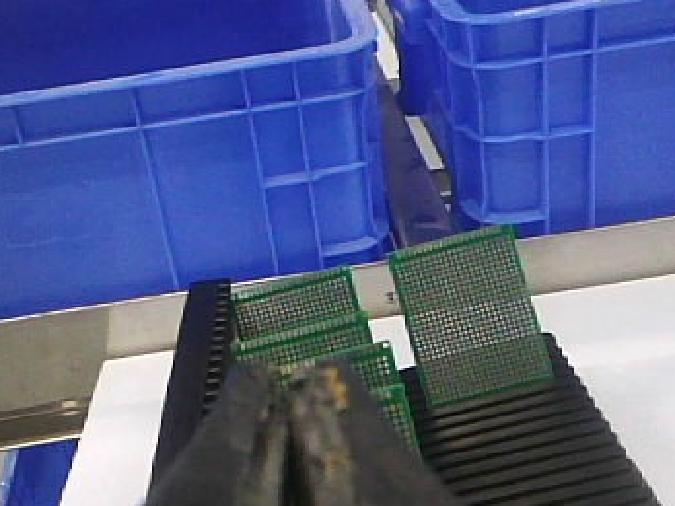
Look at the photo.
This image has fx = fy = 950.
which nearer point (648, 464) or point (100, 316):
point (648, 464)
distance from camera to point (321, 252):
23.6 inches
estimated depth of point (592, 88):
22.1 inches
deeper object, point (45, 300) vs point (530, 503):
point (45, 300)
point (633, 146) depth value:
23.1 inches
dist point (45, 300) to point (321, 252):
7.0 inches
